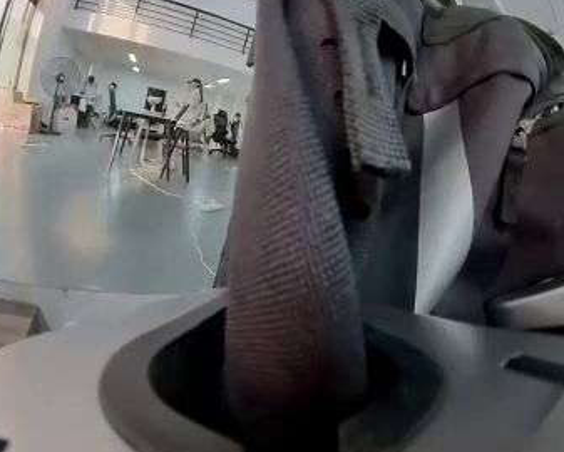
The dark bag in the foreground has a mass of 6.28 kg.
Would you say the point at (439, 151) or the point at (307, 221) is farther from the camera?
The point at (439, 151)
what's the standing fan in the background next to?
some boxes on the floor
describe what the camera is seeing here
Dark woven fabric and straps, apparently part of a bag, fill the foreground, with a bright open room behind containing tables, chairs, people and a standing fan.
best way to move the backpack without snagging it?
gather the loose straps first, then lift slowly
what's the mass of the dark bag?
6.28 kg
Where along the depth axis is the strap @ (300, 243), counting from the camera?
Approximately 2.7 inches
